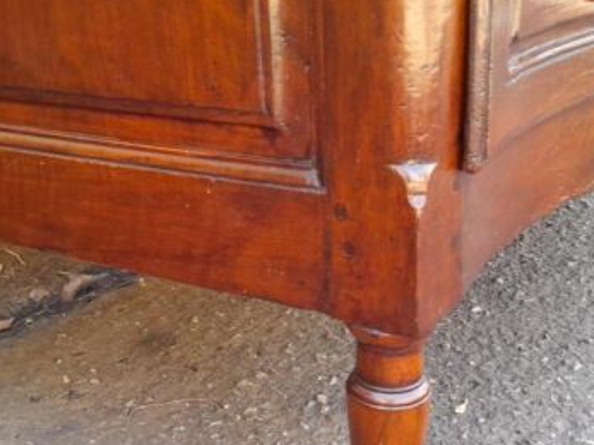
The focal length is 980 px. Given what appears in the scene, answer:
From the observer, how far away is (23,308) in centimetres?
167

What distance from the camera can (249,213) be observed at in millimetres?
799

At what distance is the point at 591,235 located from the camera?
187cm

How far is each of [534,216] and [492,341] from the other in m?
0.56

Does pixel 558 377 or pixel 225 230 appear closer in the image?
pixel 225 230

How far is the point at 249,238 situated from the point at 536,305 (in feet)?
2.95

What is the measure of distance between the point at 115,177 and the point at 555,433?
680mm

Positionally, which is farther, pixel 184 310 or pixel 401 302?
pixel 184 310

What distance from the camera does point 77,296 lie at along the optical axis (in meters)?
1.71

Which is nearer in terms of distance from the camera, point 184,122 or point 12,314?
point 184,122

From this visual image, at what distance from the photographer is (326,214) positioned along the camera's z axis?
0.76 metres

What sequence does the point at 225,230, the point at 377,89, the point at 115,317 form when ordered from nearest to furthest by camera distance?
the point at 377,89 < the point at 225,230 < the point at 115,317

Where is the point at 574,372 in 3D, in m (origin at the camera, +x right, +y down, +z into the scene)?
(0.39, 0.21, 1.38)

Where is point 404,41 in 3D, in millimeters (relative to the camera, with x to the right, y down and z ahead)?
(74, -123, 682)

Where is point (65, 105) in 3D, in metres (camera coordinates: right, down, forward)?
(-0.20, -0.10, 0.88)

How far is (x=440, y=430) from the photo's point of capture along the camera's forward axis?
4.08 ft

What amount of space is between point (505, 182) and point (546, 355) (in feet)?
2.10

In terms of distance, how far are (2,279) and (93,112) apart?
3.18 ft

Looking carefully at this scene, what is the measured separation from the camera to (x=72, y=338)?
1543 mm

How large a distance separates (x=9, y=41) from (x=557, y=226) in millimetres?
1294

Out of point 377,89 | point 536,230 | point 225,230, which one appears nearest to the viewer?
point 377,89

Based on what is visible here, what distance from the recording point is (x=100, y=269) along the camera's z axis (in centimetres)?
182

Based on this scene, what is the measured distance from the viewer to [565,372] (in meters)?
1.38
